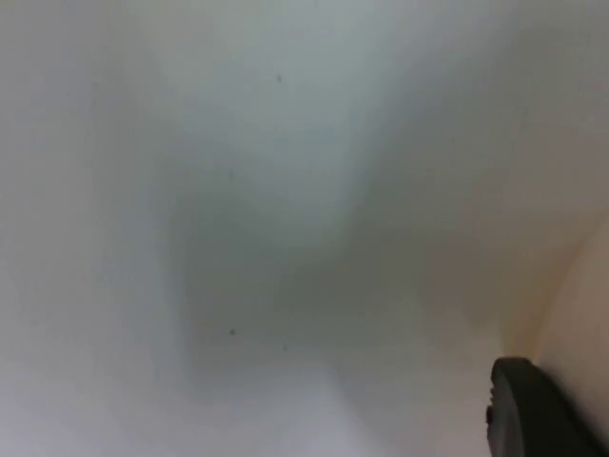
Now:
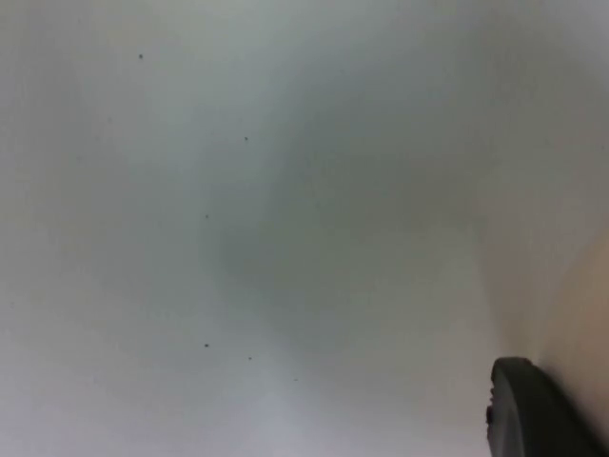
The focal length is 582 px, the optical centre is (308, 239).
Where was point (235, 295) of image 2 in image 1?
[269, 274]
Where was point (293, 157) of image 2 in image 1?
[339, 103]
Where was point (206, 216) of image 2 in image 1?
[233, 177]
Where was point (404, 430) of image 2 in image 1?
[470, 433]
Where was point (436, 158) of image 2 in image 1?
[514, 103]
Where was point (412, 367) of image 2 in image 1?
[481, 359]
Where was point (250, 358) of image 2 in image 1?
[288, 350]
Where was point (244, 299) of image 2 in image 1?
[279, 279]
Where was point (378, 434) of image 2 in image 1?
[439, 438]
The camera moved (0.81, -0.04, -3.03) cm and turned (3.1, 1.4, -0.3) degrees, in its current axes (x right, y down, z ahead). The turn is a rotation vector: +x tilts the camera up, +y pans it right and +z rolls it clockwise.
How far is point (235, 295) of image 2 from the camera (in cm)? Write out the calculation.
Match in image 1: (269, 274)
Lens distortion: small
With the camera's turn undone = (269, 274) rotated by (-3.1, -1.4, 0.3) degrees = (254, 306)
Disparity in x = 254 - 235 = 19 px
Pixels from centre = 254 - 308 = -54 px
Depth = (focal length * move right - pixels from centre * move ahead) / disparity = (582 * 0.81 - (-54) * (-3.03)) / 19 = (471.42 - 163.62) / 19 = 307.8 / 19 = 16.2 cm
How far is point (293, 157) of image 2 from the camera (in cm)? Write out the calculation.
Match in image 1: (339, 103)
Lens distortion: small
With the camera's turn undone = (339, 103) rotated by (-3.1, -1.4, 0.3) degrees = (325, 136)
Disparity in x = 325 - 293 = 32 px
Pixels from centre = 325 - 308 = 17 px
Depth = (focal length * move right - pixels from centre * move ahead) / disparity = (582 * 0.81 - 17 * (-3.03)) / 32 = (471.42 - (-51.51)) / 32 = 522.93 / 32 = 16.3 cm
